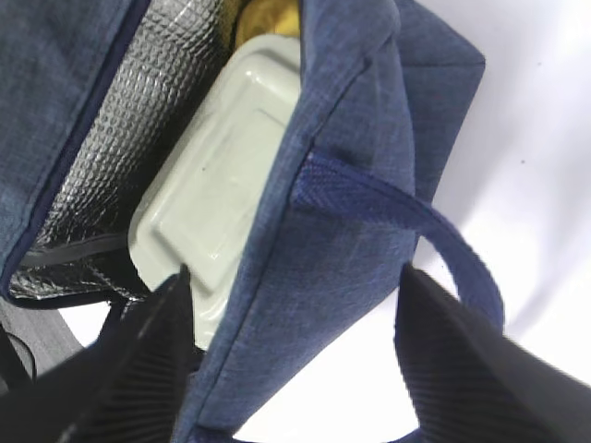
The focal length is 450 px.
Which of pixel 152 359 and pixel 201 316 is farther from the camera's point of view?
pixel 201 316

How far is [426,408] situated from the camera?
0.100 metres

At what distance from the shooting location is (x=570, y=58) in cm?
23.9

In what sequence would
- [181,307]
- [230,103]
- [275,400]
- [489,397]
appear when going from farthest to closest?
[275,400], [230,103], [181,307], [489,397]

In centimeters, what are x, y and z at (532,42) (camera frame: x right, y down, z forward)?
(12.8, -8.8, 24.9)

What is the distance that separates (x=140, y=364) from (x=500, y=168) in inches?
8.94

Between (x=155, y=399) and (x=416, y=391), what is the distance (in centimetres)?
5.7

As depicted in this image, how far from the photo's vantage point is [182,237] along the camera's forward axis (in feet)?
0.761

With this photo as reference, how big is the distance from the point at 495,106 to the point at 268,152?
0.452 feet

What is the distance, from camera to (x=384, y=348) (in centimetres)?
28.4

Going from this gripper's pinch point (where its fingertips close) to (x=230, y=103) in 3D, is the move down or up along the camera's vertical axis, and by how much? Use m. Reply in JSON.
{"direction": "up", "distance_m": 0.075}

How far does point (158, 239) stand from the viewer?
241 millimetres

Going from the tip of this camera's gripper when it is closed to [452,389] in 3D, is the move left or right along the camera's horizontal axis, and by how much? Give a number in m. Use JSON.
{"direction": "right", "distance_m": 0.030}

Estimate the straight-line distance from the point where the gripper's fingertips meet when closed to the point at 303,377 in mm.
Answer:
214

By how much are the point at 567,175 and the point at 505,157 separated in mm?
31

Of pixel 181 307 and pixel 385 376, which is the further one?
pixel 385 376

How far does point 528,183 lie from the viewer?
246mm

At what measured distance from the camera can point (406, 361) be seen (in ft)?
0.365

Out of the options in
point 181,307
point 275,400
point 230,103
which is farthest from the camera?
point 275,400

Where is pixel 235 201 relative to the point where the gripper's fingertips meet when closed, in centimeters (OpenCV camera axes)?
(-2.8, -2.7, 9.4)

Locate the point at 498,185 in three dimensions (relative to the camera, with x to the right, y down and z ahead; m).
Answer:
(0.112, -0.010, 0.254)

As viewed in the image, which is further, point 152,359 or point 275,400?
point 275,400

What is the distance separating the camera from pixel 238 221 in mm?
214

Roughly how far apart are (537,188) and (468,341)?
0.625 feet

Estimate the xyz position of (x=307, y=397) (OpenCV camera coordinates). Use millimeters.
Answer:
(6, 132, 312)

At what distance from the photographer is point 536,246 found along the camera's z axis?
0.243m

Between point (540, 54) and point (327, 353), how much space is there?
0.220m
